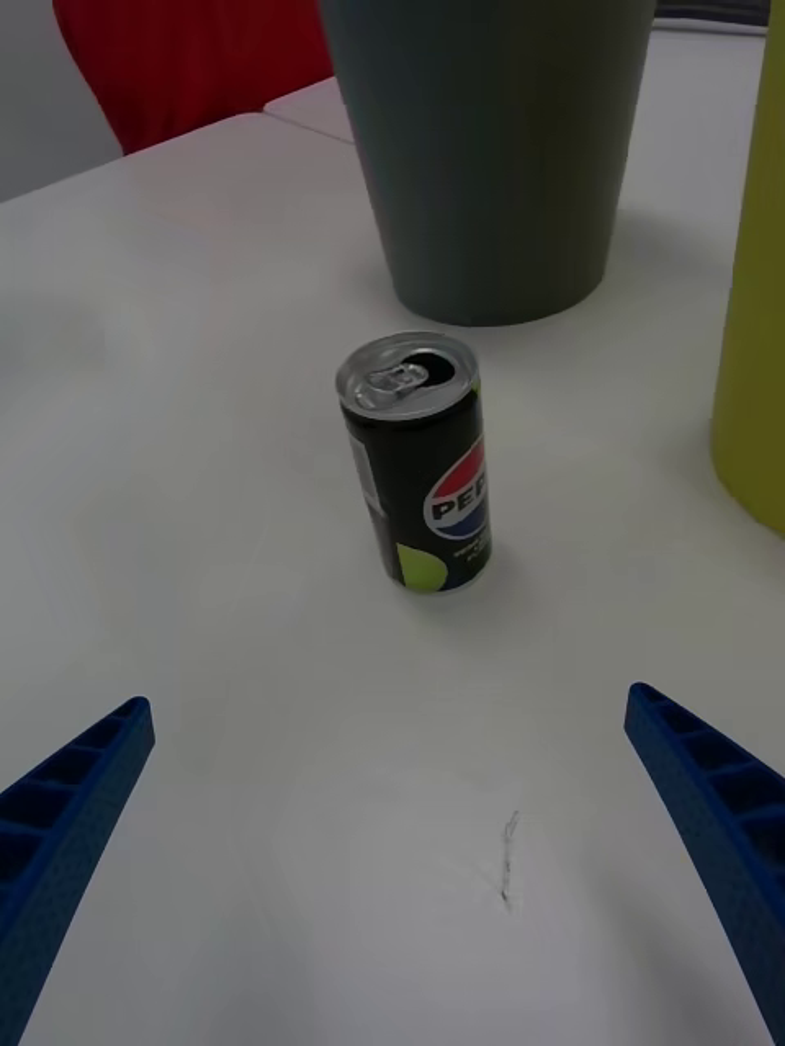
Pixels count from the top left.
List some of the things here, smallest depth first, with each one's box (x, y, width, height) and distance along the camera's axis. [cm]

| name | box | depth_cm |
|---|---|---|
| black pepsi can | [337, 332, 154, 260] | 22.0 |
| gray bucket | [321, 0, 333, 325] | 33.5 |
| red chair | [54, 0, 278, 154] | 84.7 |

